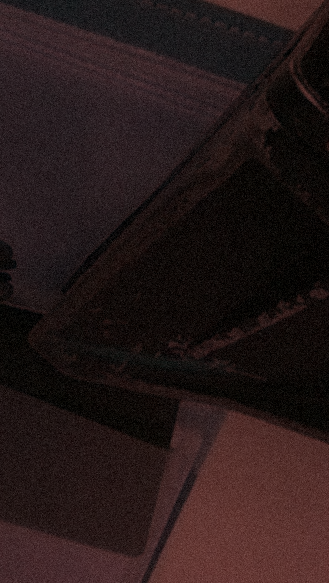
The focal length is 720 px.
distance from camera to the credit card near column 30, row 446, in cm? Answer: 16.9
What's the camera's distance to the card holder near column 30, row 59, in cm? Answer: 15.0
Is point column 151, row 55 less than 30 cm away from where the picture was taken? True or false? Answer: true
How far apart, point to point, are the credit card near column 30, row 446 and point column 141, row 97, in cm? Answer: 8.4
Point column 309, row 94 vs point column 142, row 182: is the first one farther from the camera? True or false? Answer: false
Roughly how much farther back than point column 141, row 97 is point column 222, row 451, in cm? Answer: 2.8
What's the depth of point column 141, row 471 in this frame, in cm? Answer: 16.7
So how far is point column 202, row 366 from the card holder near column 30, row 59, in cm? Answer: 7.4
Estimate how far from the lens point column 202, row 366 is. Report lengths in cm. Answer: 13.1
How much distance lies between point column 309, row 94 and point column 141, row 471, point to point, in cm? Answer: 10.7
